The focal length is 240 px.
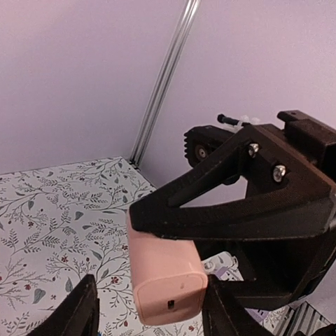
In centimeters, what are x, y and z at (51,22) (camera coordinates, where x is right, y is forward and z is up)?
(-24.1, 39.9, 31.1)

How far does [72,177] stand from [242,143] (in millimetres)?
600

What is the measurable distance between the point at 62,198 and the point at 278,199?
0.558 m

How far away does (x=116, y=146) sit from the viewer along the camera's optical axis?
781mm

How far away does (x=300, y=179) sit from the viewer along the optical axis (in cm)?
8.1

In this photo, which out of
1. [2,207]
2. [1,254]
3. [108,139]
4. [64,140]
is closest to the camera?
[1,254]

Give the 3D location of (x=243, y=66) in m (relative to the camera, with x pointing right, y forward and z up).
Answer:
(0.201, 0.570, 0.263)

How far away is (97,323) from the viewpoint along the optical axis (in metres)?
0.088

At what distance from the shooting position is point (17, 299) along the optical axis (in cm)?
30.2

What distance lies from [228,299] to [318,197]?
0.047 m

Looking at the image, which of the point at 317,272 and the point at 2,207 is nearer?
the point at 317,272

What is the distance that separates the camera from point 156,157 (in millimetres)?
821

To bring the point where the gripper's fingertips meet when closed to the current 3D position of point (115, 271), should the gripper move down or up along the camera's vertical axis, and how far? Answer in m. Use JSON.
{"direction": "down", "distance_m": 0.156}

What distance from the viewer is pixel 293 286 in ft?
0.346

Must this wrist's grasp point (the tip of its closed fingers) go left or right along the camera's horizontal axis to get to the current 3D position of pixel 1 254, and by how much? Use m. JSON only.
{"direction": "left", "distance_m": 0.304}

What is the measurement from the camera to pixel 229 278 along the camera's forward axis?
1.611 feet

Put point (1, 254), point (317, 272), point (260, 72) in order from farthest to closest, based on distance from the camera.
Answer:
point (260, 72) → point (1, 254) → point (317, 272)

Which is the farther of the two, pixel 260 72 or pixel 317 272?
pixel 260 72

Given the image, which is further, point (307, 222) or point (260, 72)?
point (260, 72)

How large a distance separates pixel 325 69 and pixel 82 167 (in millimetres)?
705

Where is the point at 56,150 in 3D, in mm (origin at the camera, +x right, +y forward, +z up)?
(-310, 614, 47)

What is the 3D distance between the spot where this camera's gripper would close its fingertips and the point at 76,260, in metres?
0.395

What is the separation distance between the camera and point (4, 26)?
0.332 meters

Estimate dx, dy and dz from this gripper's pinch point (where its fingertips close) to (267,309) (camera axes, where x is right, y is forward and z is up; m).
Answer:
(0.064, 0.017, -0.028)

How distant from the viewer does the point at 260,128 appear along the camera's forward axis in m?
0.116

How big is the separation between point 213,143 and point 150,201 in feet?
0.312

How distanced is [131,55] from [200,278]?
0.638 meters
